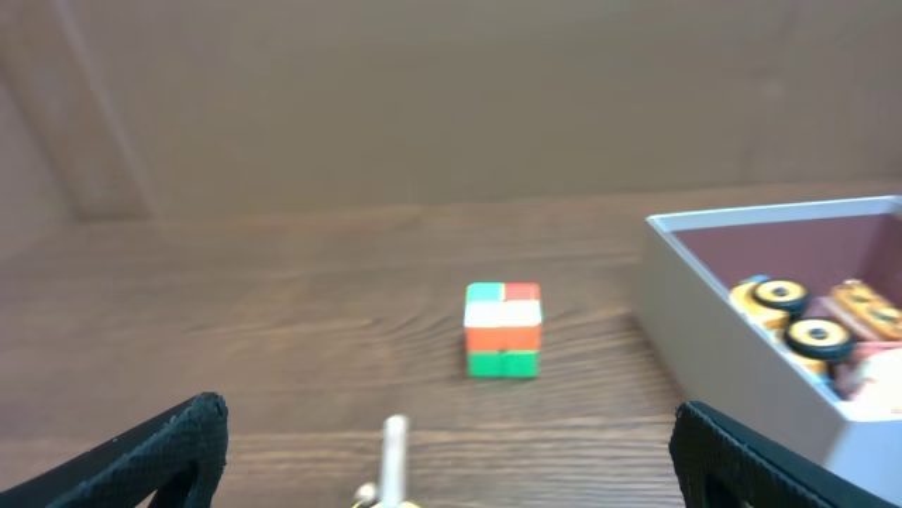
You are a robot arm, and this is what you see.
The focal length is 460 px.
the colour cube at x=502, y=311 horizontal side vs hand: right
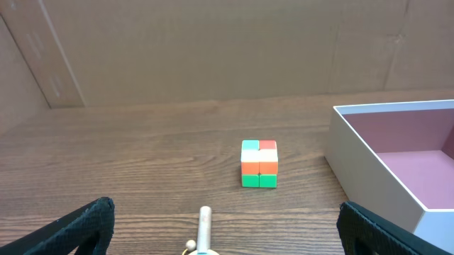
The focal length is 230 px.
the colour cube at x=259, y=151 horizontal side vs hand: right
